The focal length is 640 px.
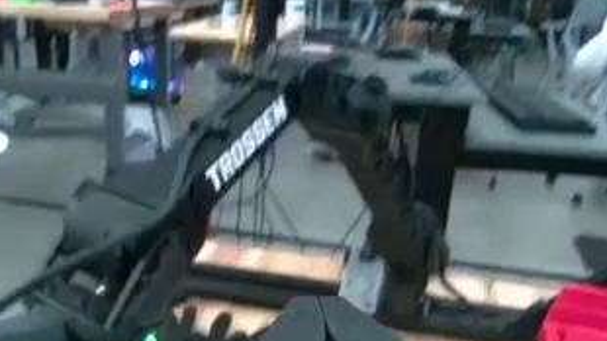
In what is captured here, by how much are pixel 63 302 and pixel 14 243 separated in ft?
8.774

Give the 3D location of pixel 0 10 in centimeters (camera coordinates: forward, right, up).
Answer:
(269.4, -129.6, 68.2)

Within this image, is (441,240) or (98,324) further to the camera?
(441,240)

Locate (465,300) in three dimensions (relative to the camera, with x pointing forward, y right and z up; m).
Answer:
(0.829, 0.210, -0.171)

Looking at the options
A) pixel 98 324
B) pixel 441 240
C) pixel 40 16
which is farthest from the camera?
pixel 40 16

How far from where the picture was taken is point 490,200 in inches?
136.67

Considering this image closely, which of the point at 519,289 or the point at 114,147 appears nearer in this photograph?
the point at 519,289

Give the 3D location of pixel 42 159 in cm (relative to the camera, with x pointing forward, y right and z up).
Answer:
(391.3, -164.3, 6.7)

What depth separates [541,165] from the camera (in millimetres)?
1259

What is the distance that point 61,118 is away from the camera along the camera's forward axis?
10.251 ft

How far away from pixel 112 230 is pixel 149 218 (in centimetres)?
2.3

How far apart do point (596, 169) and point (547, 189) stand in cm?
257.6

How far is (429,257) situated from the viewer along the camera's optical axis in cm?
77.8

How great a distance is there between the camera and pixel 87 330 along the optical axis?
1.156 ft

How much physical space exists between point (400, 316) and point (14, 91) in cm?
255.7

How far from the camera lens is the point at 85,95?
2.847m

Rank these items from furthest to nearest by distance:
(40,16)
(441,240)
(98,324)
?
1. (40,16)
2. (441,240)
3. (98,324)

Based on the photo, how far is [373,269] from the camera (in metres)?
0.885

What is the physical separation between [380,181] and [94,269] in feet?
1.227

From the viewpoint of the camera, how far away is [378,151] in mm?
648

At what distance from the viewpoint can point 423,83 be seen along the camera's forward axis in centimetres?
134.5

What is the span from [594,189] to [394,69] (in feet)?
8.930

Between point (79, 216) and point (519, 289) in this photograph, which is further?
point (519, 289)
